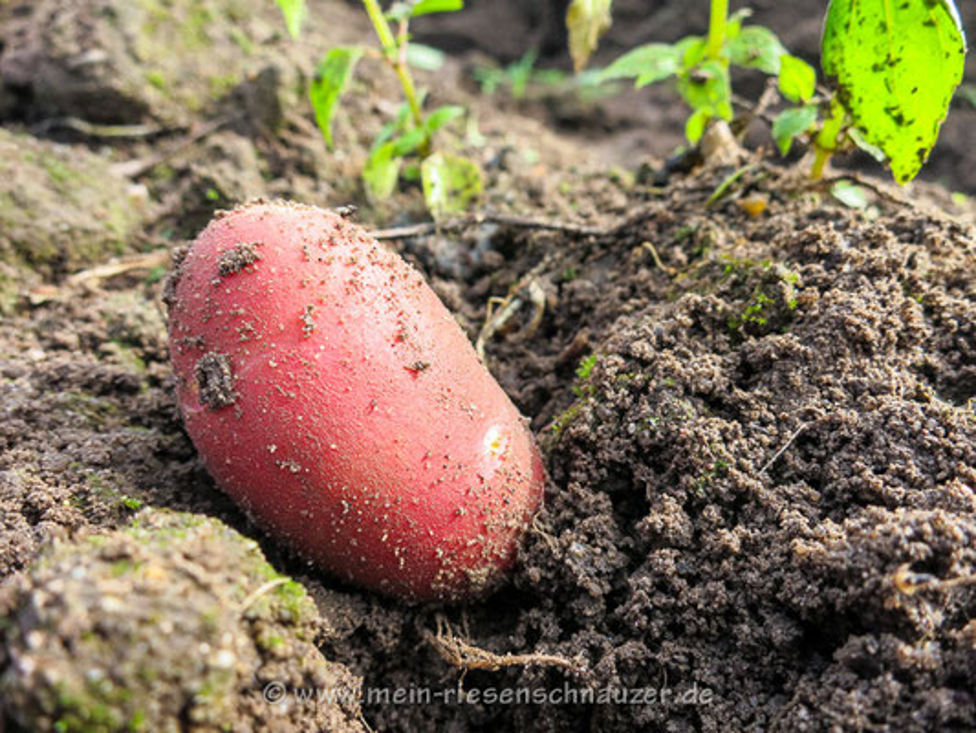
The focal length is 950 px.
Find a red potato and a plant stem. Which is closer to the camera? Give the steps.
Red potato: at (347, 405), depth ≈ 19.0 cm
Plant stem: at (828, 140), depth ≈ 23.6 cm
Comparison: 19.0 < 23.6
Answer: red potato
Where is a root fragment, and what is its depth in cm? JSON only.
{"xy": [488, 658], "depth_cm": 19.5}
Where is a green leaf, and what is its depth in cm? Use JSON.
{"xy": [332, 85], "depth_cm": 24.7}
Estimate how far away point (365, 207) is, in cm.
29.2
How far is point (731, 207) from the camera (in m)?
0.250
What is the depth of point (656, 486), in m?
0.204
